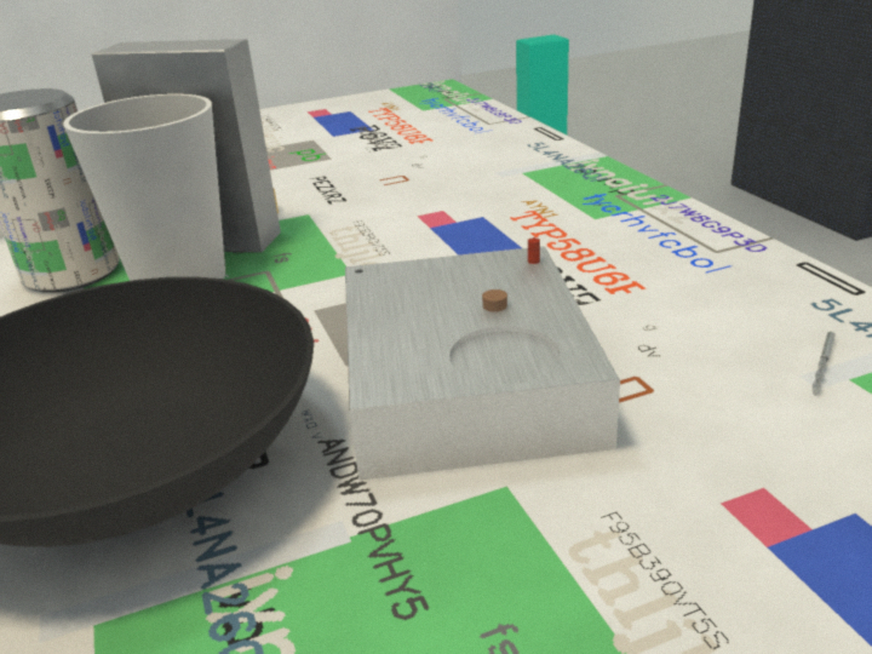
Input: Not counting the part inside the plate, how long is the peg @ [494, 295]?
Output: 6 mm.
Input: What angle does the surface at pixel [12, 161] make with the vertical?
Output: 0 degrees.
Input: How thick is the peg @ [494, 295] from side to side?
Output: 13 mm.
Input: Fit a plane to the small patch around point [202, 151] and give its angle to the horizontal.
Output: 84 degrees.
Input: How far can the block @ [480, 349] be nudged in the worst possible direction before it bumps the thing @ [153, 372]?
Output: 17 mm.
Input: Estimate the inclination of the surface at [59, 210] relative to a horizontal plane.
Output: 90 degrees.
